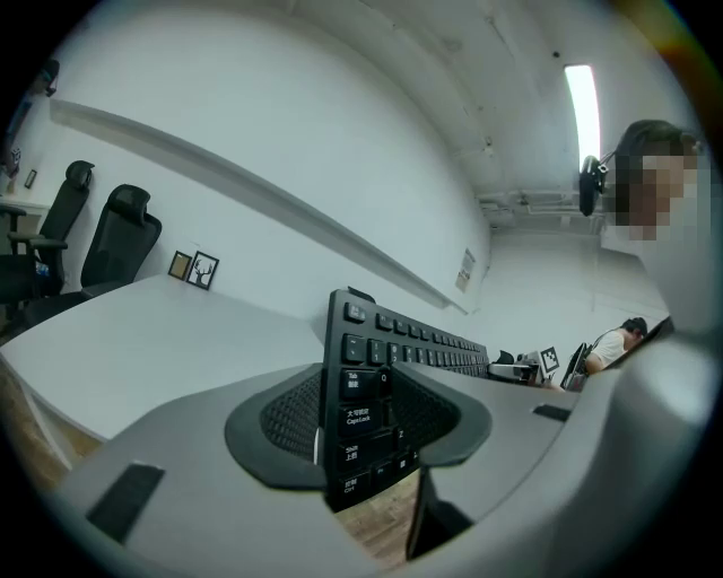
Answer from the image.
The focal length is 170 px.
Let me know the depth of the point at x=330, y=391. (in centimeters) 8.6 centimeters
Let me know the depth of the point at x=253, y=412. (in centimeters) 4.7 centimeters
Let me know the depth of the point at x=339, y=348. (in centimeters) 9.7 centimeters
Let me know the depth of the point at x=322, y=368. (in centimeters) 9.2 centimeters
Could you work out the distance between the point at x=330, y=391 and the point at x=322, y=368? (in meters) 0.014 meters
